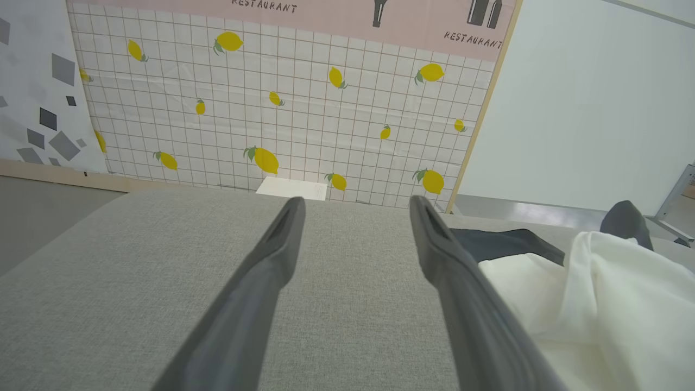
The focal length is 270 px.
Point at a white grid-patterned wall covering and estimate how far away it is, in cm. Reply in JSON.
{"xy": [319, 132], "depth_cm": 84.8}
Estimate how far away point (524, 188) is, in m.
1.119
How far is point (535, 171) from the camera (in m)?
1.084
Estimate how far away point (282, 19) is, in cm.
70.8
